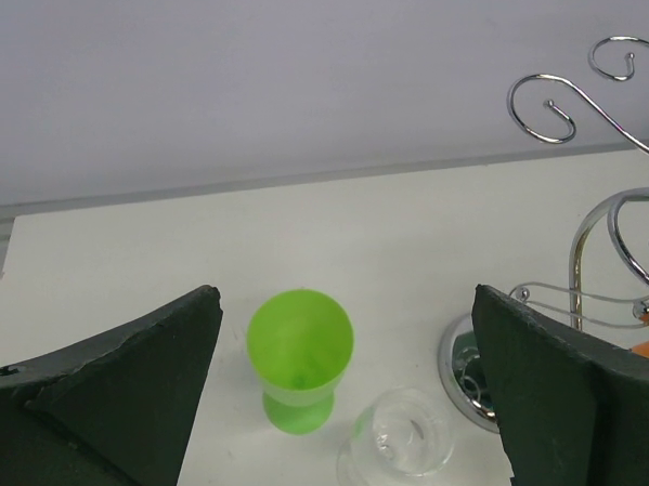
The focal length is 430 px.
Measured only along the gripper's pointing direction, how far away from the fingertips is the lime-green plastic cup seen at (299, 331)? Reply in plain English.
In the pointing direction, the distance still to close between the jaws and the lime-green plastic cup seen at (299, 331) is 4.0 inches.
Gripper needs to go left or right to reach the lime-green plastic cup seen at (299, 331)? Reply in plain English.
With respect to the fingers, the lime-green plastic cup seen at (299, 331) is located on the left.
